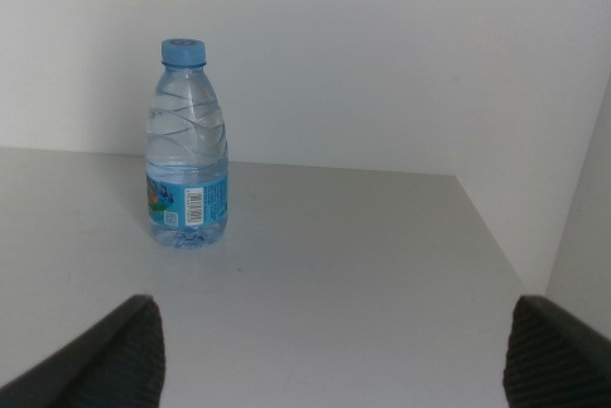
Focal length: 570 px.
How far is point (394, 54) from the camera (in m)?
0.62
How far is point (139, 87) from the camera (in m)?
0.63
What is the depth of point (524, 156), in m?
0.67
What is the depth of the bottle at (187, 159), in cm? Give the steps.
True span ≈ 17.2 cm
Edge pixels: (187, 39), (187, 248)
Apparent span = 248 − 39 = 209 px
Distance from the camera = focal length × true span / apparent span = 570 × 17.2 / 209 = 46.9 cm
